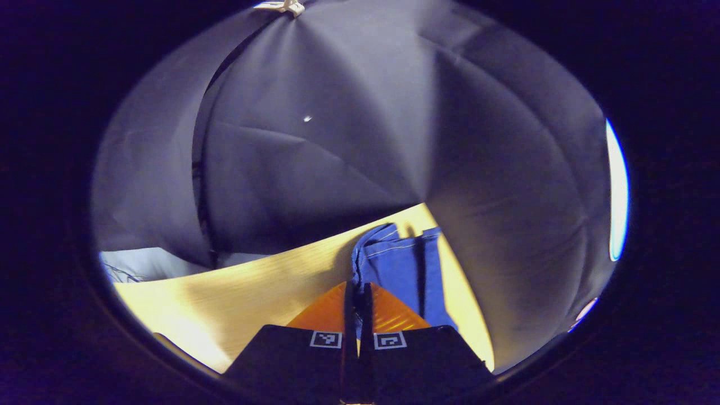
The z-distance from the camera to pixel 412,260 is 19.3 cm.
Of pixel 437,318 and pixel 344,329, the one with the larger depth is pixel 437,318.
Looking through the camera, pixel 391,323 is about 8.1 cm away.
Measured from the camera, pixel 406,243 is 19.9 cm away.
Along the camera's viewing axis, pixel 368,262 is 17.8 cm out.
